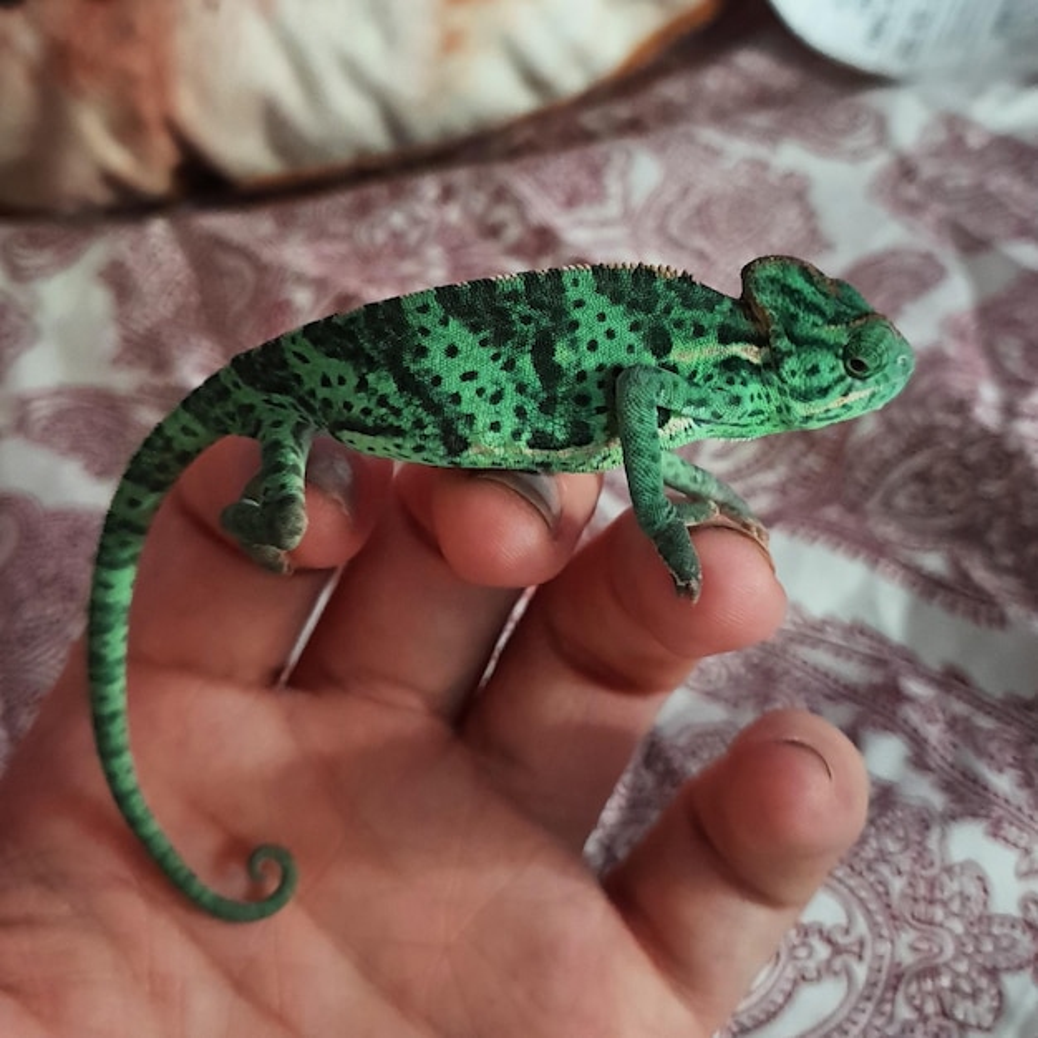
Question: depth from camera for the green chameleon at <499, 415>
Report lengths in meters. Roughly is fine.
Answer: Roughly 0.19 m from the viewpoint.

